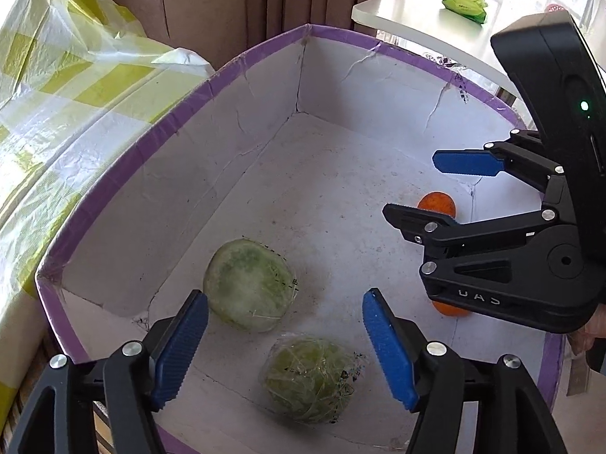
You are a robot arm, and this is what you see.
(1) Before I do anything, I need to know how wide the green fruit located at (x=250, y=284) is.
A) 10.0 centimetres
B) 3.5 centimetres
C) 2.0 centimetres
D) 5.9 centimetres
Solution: D) 5.9 centimetres
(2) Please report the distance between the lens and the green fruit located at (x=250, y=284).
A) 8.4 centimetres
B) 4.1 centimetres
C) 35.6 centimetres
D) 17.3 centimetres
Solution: D) 17.3 centimetres
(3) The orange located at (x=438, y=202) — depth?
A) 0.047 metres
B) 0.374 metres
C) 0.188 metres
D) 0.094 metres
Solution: C) 0.188 metres
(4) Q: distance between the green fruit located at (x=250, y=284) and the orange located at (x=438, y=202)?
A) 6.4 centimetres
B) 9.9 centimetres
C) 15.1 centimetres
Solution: C) 15.1 centimetres
